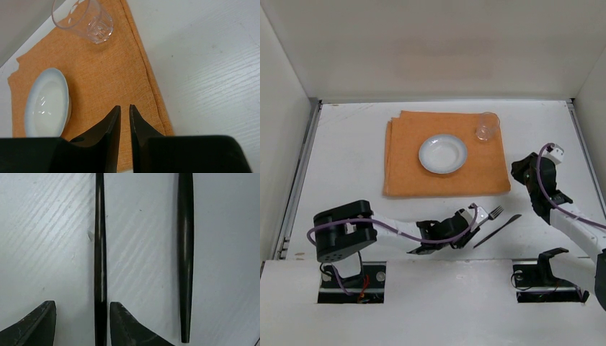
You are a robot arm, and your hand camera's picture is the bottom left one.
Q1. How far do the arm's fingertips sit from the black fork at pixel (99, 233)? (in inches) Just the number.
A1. 1.7

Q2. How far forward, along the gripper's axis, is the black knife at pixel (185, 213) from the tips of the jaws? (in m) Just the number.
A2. 0.045

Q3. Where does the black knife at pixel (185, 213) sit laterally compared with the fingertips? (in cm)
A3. right by 5.8

